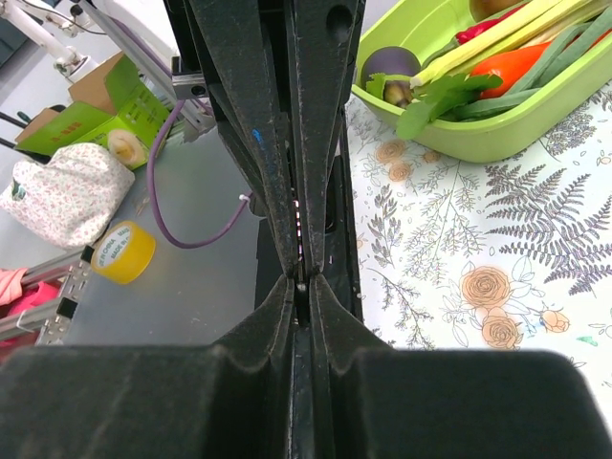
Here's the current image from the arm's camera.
What's the range from the camera to the spot at 85,213? Answer: ~714 millimetres
i need the depth for the spot at 293,254 Answer: ~129 millimetres
The spot at 379,173 — depth? Answer: ~460 millimetres
Depth check: is the spot at 598,382 in front of the spot at 478,134 from the camera's point of view? Answer: Yep
